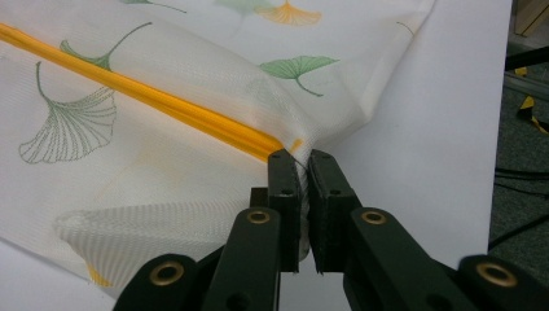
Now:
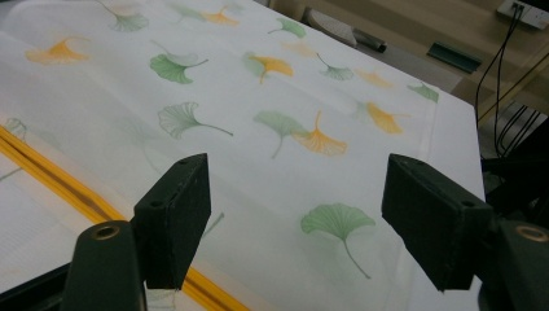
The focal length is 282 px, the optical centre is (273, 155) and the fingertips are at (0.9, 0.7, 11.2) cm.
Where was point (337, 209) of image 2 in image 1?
[297, 61]
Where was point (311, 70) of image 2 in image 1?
out of view
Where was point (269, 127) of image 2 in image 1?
[229, 8]
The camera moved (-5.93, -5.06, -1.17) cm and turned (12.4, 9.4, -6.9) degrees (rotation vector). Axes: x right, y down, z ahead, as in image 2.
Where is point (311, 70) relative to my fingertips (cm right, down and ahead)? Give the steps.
In image 1: out of view, so can't triangulate
Estimated depth ≈ 34.4 cm
Right of the camera = (x - centre x) · depth / focal length = (311 - 273) · 34.4 / 282 = 4.6 cm
Down from the camera = (y - centre y) · depth / focal length = (70 - 155) · 34.4 / 282 = -10.4 cm
From the fingertips = (right, down, depth) - fingertips = (4.6, -10.4, 34.4) - (0.9, 0.7, 11.2) = (3.7, -11.1, 23.2) cm
Between the fingers? no
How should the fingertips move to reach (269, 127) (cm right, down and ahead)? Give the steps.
In image 1: (229, 8)
Lens distortion: small
Corrected for the turn = (229, 8) rotated by (-12.4, -9.4, 6.9) degrees = (200, 69)
Parallax in x = 200 - 269 = -69 px
Pixels from centre = 200 - 273 = -73 px
Depth = (focal length · move right - pixels from centre · move ahead) / parallax = (282 · (-5.93) - (-73) · (-1.17)) / (-69) = (-1672.26 - 85.41) / (-69) = -1757.67 / (-69) = 25.5 cm
Right of the camera = (x - centre x) · depth / focal length = (269 - 273) · 25.5 / 282 = -0.4 cm
Down from the camera = (y - centre y) · depth / focal length = (127 - 155) · 25.5 / 282 = -2.5 cm
From the fingertips = (right, down, depth) - fingertips = (-0.4, -2.5, 25.5) - (0.9, 0.7, 11.2) = (-1.3, -3.2, 14.3) cm
Between the fingers? no
